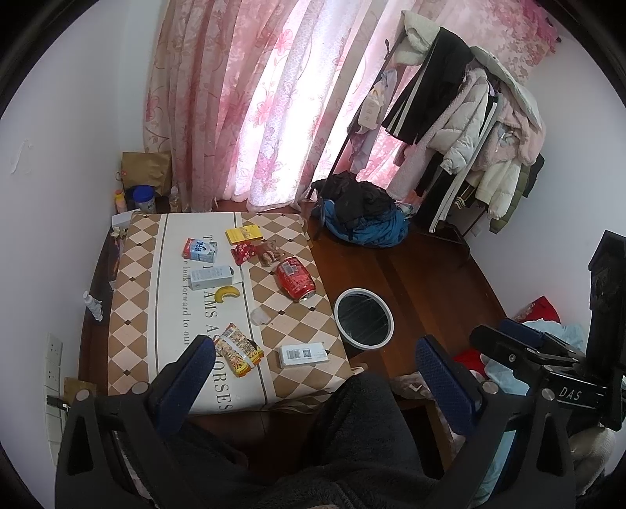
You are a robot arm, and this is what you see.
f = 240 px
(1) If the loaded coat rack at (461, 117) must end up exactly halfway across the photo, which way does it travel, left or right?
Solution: left
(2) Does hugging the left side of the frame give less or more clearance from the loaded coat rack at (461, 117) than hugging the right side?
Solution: more
